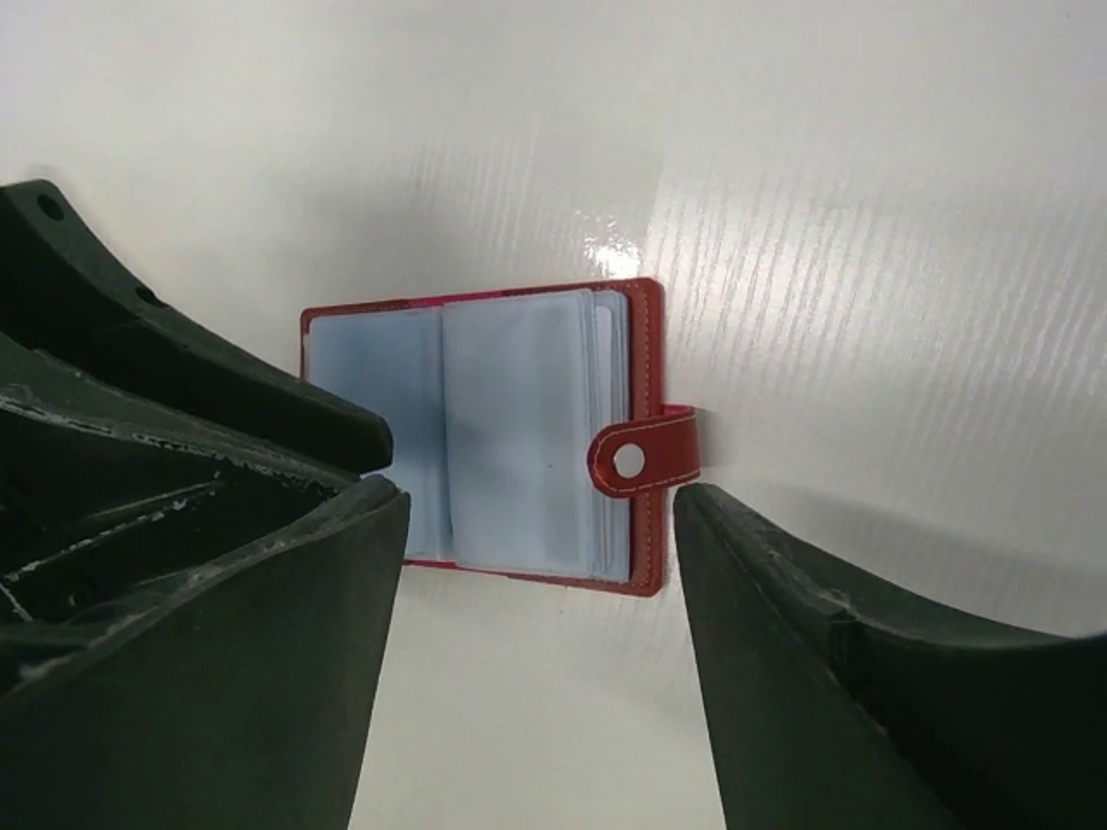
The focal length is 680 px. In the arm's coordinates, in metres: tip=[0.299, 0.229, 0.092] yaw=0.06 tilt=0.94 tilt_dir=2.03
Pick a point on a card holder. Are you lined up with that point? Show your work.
Card holder: pixel (659, 431)
Where the gripper would land if lowered vertically: (614, 472)
Gap right in the image ≈ 0.009 m
Gap up in the image ≈ 0.011 m
Image right, in the arm's axes = (cos(yaw), sin(yaw)) = (cos(0.06), sin(0.06)) = (0.998, 0.060)
Image up, in the arm's axes = (-sin(yaw), cos(yaw)) = (-0.060, 0.998)
Move = gap right × image right + gap up × image up = 0.009 × (0.998, 0.060) + 0.011 × (-0.060, 0.998) = (0.008, 0.012) m
Target = tip + move = (0.299, 0.229) + (0.008, 0.012) = (0.307, 0.241) m
Distance to move = √(0.008² + 0.012²) = 0.014 m
Lined up (within 0.02 m)? 0.014 < 0.02, so yes
